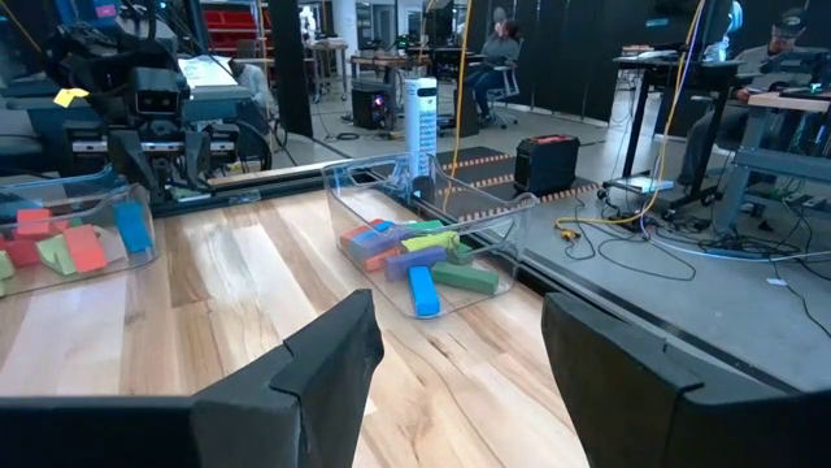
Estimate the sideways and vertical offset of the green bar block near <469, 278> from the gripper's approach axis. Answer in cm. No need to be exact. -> 4 right, 16 down
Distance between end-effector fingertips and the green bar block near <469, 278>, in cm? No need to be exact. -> 38
